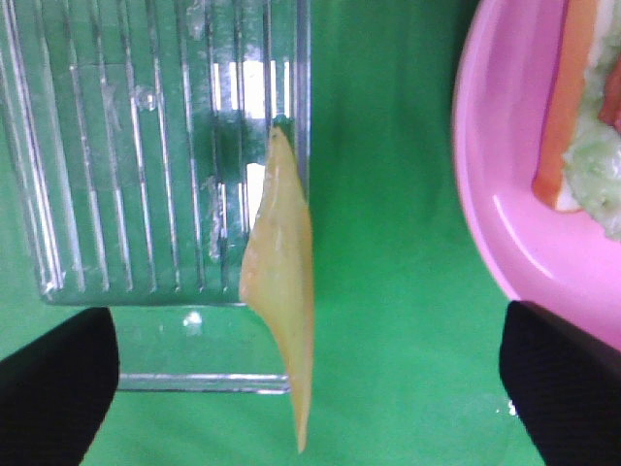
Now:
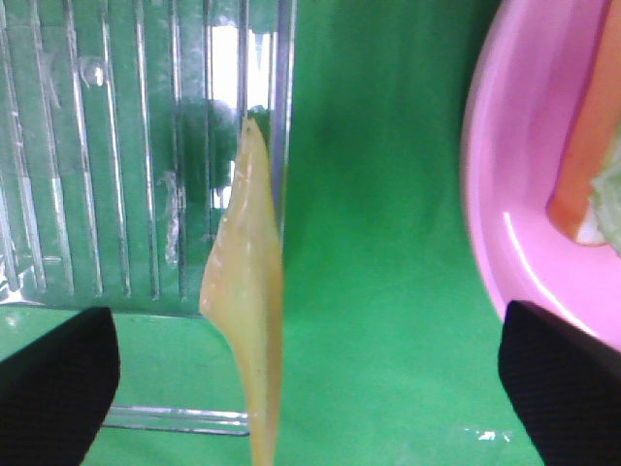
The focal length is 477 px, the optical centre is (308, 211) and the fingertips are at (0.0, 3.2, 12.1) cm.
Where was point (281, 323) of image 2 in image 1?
[312, 302]
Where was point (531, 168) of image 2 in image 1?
[515, 153]
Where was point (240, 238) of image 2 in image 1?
[271, 231]
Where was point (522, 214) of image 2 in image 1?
[511, 194]
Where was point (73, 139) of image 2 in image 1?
[131, 156]
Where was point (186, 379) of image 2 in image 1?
[232, 353]
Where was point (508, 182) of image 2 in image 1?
[497, 167]
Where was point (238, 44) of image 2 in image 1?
[263, 66]
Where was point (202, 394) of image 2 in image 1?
[246, 364]
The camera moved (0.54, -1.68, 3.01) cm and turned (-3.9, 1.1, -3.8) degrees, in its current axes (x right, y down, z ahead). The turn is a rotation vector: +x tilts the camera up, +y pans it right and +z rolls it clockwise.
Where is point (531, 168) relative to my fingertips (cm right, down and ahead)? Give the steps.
Same point in image 1: (515, 153)
Lens distortion: small
Corrected for the turn = (515, 153) rotated by (3.9, -1.1, 3.8) degrees = (511, 134)
Parallax in y = 134 - 168 = -34 px
Pixels from centre = 134 - 211 = -77 px
Depth = (focal length * move down - pixels from centre * move ahead) / parallax = (477 * (-1.68) - (-77) * 3.01) / (-34) = (-801.36 - (-231.77)) / (-34) = -569.59 / (-34) = 16.8 cm
Right of the camera = (x - centre x) * depth / focal length = (531 - 308) * 16.8 / 477 = 7.9 cm
Down from the camera = (y - centre y) * depth / focal length = (168 - 211) * 16.8 / 477 = -1.5 cm
From the fingertips = (right, down, depth) - fingertips = (7.9, -1.5, 16.8) - (0.0, 3.2, 12.1) = (7.9, -4.7, 4.7) cm
If I closed now, would that point be between the fingertips? no
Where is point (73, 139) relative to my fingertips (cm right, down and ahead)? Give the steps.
Same point in image 1: (131, 156)
Lens distortion: small
Corrected for the turn = (131, 156) rotated by (3.9, -1.1, 3.8) degrees = (124, 110)
Parallax in x = 124 - 73 = 51 px
Pixels from centre = 124 - 308 = -184 px
Depth = (focal length * move right - pixels from centre * move ahead) / parallax = (477 * 0.54 - (-184) * 3.01) / 51 = (257.58 - (-553.84)) / 51 = 811.42 / 51 = 15.9 cm
Right of the camera = (x - centre x) * depth / focal length = (73 - 308) * 15.9 / 477 = -7.8 cm
Down from the camera = (y - centre y) * depth / focal length = (139 - 211) * 15.9 / 477 = -2.4 cm
From the fingertips = (right, down, depth) - fingertips = (-7.8, -2.4, 15.9) - (0.0, 3.2, 12.1) = (-7.8, -5.6, 3.8) cm
If I closed now, would that point be between the fingertips? no
